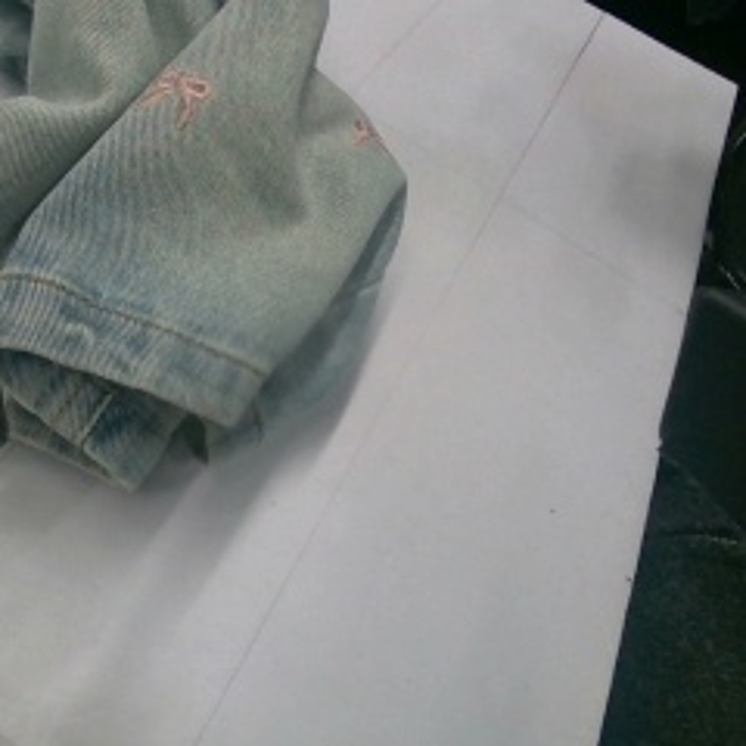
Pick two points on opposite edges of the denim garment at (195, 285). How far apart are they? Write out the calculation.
True span: about 11.7 cm
Edge pixels: (9, 99), (310, 400)
Apparent span = sqrt((310 - 9)^2 + (400 - 99)^2) = 426 px
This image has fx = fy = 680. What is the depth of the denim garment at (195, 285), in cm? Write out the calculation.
Depth = focal length * true span / apparent span = 680 * 11.7 / 426 = 18.7 cm
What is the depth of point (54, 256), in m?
0.160
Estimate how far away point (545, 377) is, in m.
0.281
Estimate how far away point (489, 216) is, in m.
0.325
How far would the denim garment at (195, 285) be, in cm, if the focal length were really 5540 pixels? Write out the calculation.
Depth = focal length * true span / apparent span = 5540 * 11.7 / 426 = 152.2 cm
